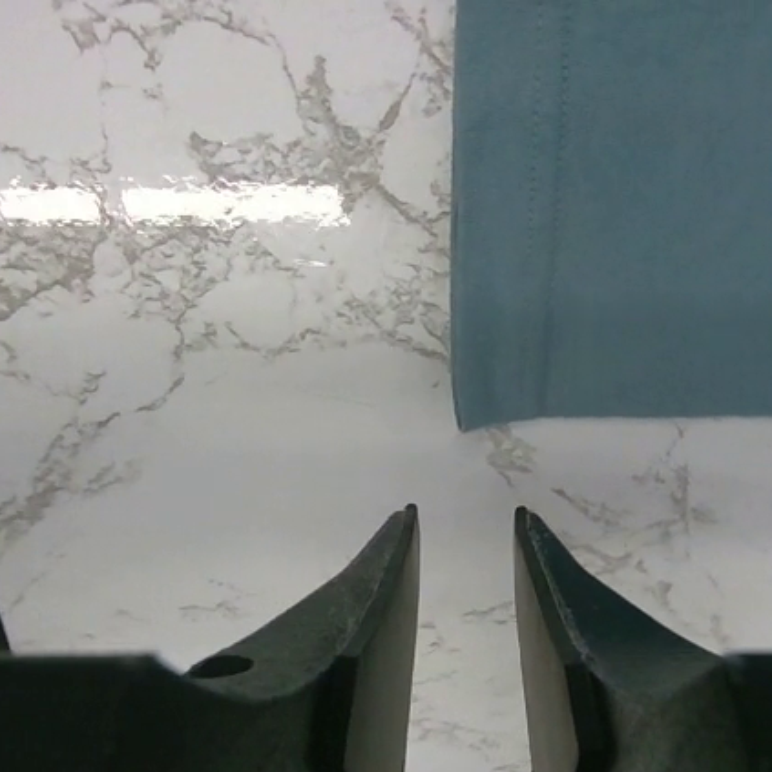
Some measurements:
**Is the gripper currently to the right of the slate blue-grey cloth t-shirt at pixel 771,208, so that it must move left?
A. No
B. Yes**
A.

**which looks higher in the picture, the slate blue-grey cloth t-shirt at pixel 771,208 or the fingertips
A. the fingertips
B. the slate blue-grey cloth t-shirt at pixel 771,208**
B.

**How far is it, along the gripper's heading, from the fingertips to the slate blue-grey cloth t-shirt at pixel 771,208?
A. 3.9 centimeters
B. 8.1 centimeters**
B.

